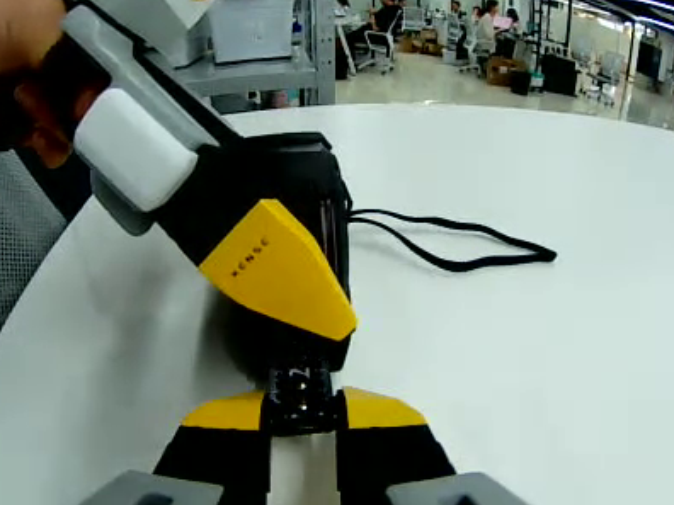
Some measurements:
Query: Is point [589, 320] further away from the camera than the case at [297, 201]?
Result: Yes
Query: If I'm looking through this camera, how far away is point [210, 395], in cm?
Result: 13.9 cm
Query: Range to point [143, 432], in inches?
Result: 4.8 in
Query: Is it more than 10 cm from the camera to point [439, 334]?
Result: Yes
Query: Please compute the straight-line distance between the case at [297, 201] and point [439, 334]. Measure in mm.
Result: 98 mm
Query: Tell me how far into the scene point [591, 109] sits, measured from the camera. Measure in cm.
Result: 335.1 cm
